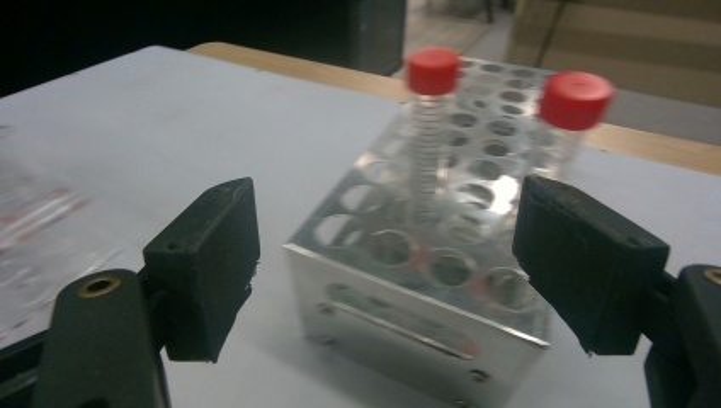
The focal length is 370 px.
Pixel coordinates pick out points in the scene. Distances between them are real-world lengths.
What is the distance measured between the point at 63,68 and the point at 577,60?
1.495 m

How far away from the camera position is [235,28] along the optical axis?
127.7 cm

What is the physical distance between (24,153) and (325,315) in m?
0.339

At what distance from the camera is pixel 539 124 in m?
0.127

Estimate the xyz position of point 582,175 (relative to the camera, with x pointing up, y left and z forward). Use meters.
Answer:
(0.023, -0.187, 0.309)

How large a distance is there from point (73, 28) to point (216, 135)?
717 mm

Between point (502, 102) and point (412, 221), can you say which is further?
point (502, 102)

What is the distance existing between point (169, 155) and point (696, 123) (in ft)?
7.904

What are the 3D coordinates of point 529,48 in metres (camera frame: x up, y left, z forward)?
(0.570, -0.622, 1.348)

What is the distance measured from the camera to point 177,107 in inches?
15.68

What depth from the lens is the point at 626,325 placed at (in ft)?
0.205

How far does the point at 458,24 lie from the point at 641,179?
3.167 metres

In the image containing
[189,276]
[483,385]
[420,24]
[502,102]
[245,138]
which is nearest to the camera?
[189,276]

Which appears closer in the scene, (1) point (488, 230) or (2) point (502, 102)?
(1) point (488, 230)

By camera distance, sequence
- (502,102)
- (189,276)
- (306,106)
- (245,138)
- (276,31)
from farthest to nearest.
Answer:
(276,31) → (306,106) → (245,138) → (502,102) → (189,276)

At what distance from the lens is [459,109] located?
0.240 m

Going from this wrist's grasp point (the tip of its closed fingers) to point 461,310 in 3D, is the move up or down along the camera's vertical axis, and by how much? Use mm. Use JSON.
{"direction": "down", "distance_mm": 30}

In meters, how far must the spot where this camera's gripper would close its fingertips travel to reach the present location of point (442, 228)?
0.053

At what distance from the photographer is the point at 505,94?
0.257 m

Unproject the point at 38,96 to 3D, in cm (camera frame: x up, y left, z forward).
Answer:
(12.2, 36.4, 41.5)

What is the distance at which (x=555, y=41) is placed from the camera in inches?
50.38

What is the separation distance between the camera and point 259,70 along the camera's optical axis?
0.478 m

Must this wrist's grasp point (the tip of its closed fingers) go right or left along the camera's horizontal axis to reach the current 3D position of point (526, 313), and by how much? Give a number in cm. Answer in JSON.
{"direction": "right", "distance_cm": 4.9}

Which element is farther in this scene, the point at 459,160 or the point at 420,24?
the point at 420,24

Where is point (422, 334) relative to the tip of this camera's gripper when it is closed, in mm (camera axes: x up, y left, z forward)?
(-45, -16, 34)

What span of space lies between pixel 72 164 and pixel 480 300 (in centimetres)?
35.4

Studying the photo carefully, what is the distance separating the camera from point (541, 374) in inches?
7.24
